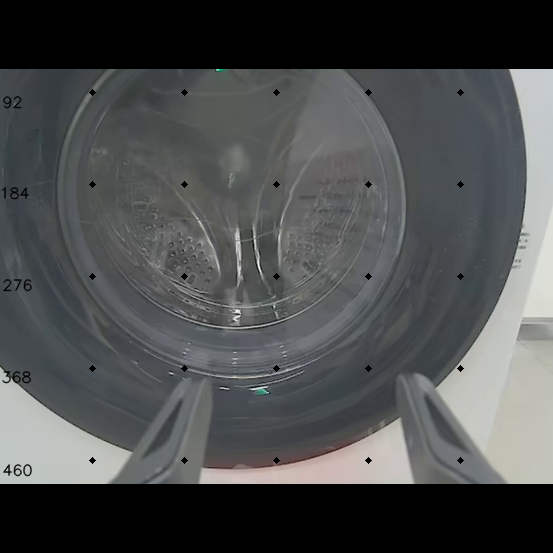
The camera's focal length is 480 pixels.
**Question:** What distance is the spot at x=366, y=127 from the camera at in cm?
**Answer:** 35.5

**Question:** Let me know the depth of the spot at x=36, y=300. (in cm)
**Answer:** 33.2

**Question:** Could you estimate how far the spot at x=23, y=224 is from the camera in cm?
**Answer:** 32.0

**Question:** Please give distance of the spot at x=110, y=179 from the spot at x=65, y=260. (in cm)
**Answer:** 6.6

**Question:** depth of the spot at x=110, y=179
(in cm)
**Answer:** 35.3

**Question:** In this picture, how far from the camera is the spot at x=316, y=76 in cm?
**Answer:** 33.9

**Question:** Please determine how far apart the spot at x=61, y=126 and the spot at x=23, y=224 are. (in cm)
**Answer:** 6.7

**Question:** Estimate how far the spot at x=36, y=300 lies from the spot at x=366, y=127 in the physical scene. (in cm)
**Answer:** 26.2

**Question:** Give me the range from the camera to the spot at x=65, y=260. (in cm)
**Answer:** 34.3

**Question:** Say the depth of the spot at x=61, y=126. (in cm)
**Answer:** 31.2

